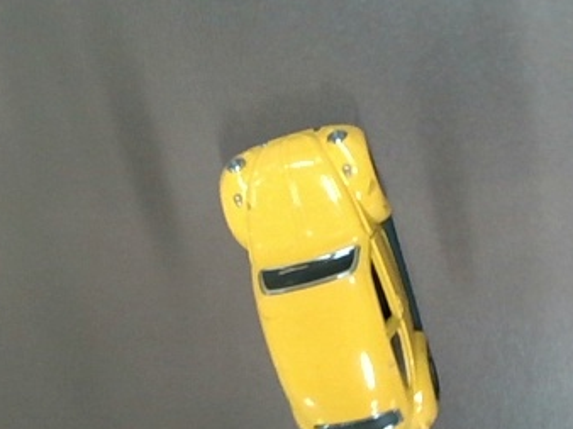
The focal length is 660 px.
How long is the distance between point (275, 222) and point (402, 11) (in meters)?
0.074

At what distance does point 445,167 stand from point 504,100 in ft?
0.088

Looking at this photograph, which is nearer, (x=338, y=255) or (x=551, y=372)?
(x=338, y=255)

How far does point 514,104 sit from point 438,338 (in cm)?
8.0

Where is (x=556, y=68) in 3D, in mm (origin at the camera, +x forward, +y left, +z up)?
(189, -81, 44)

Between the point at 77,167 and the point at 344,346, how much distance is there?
11.0 centimetres

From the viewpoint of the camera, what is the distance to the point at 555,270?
0.201 m

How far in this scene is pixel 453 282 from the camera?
209 millimetres

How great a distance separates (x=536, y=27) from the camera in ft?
0.620

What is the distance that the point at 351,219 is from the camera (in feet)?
0.614

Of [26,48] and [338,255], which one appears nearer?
[338,255]

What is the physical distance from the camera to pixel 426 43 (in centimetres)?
19.7

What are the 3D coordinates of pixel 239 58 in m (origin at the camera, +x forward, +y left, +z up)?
(0.211, 0.013, 0.048)

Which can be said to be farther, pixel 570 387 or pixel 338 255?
pixel 570 387

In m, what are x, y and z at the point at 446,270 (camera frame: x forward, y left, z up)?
(0.209, -0.052, -0.018)

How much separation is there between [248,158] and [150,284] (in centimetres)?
6.3

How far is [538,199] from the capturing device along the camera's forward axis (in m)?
0.198

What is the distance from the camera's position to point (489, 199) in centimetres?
20.2

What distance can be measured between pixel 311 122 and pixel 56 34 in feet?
0.276

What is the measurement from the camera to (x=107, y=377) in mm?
244

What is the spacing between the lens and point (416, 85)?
200mm
